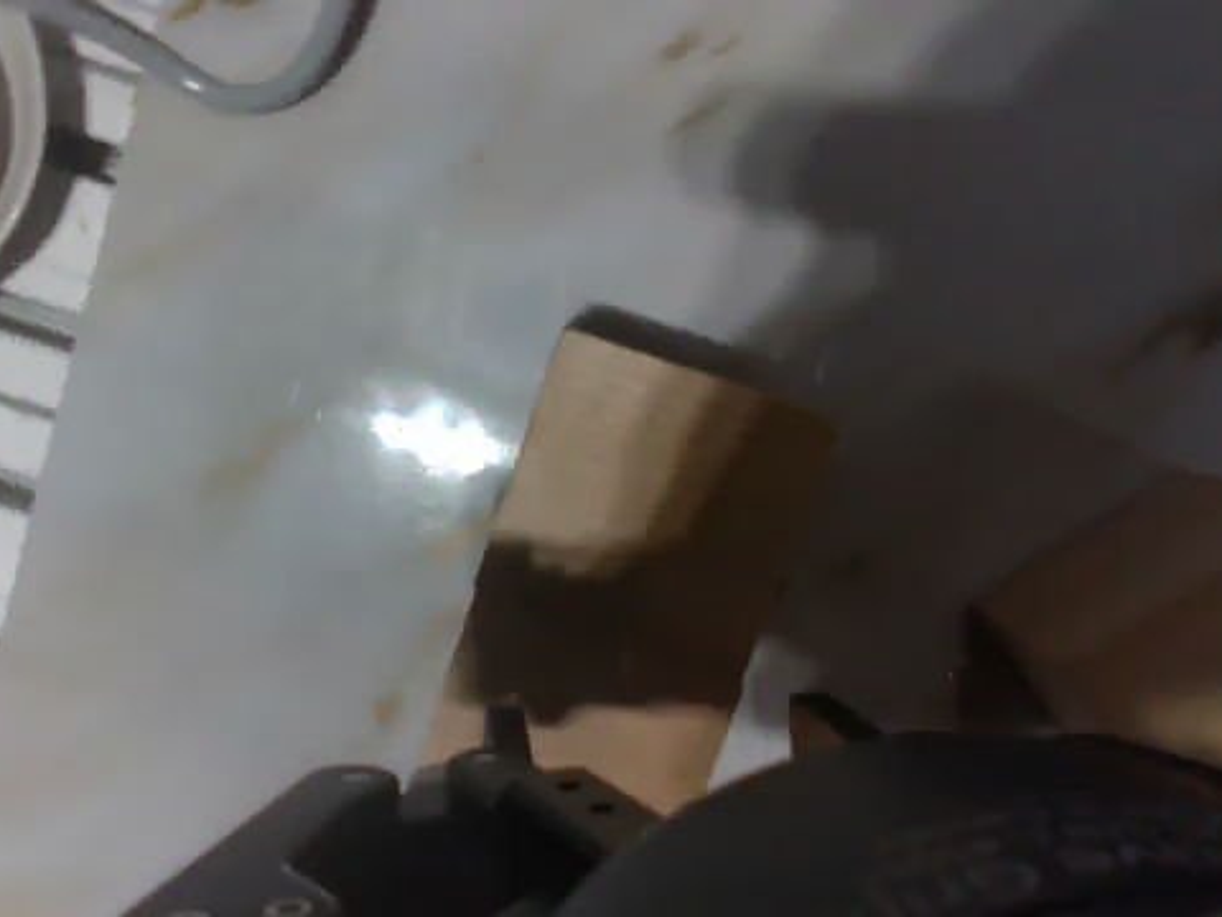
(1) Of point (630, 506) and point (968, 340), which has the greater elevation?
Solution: Point (630, 506)
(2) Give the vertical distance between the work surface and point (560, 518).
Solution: Approximately 5.7 centimetres
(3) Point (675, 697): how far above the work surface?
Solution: Approximately 5.7 centimetres
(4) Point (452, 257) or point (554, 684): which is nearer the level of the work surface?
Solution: Point (452, 257)
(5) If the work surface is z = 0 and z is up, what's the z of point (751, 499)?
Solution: Approximately 5.7 centimetres
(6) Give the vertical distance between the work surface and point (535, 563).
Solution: Approximately 5.7 centimetres
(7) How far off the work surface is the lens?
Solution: Approximately 29.7 centimetres
